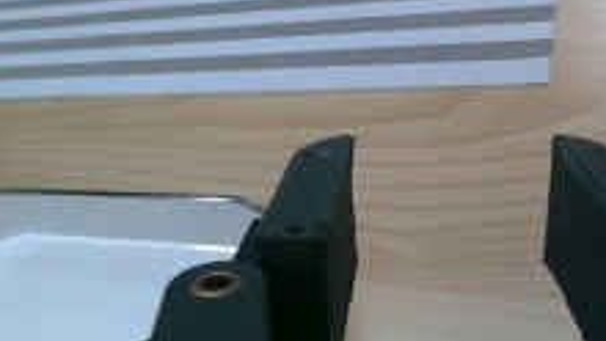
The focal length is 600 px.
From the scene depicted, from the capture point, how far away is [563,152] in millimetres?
92

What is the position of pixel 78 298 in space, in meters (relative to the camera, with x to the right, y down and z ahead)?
(-0.075, 0.044, 0.222)

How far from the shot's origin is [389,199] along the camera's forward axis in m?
0.21

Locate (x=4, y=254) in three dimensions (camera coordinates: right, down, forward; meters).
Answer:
(-0.111, 0.031, 0.248)

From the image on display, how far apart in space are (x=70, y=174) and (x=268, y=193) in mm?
103

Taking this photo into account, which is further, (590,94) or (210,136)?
(210,136)

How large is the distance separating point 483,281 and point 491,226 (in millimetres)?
20

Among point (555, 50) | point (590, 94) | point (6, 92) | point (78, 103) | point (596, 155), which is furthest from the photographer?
point (6, 92)

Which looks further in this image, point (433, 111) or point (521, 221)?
point (433, 111)

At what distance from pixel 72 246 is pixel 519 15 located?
0.655ft

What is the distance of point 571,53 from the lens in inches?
8.66

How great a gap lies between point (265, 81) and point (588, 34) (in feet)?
0.46

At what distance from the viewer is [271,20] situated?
1.009 feet

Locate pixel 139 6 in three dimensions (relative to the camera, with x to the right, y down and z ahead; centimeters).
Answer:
(-9.3, -9.6, 36.5)

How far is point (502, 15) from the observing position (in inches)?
9.76

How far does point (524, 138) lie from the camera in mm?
203

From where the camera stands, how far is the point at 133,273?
0.22 metres

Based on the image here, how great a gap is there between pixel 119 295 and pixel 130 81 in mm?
134

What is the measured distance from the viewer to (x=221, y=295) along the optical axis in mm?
71

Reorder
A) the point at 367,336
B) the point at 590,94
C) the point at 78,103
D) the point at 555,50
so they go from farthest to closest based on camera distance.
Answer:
the point at 78,103 → the point at 555,50 → the point at 590,94 → the point at 367,336

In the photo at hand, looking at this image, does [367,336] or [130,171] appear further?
[130,171]

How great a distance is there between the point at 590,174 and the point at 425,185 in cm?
12.4

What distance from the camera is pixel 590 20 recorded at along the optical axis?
0.23 metres
